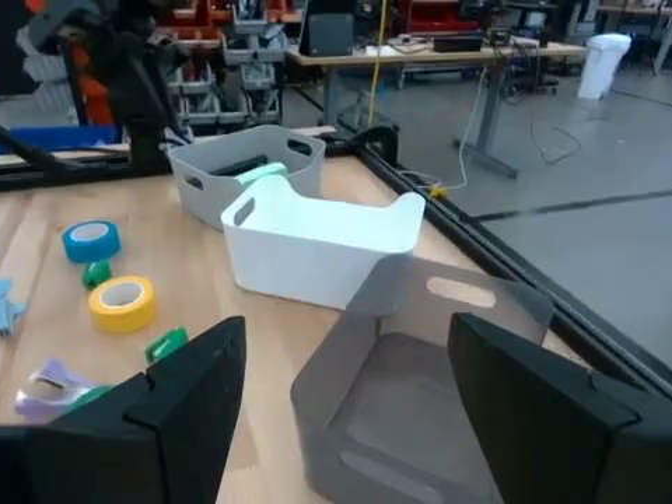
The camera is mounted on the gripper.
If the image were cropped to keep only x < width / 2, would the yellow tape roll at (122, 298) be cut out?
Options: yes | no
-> no
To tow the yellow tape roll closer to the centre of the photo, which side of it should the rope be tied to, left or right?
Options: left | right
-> right
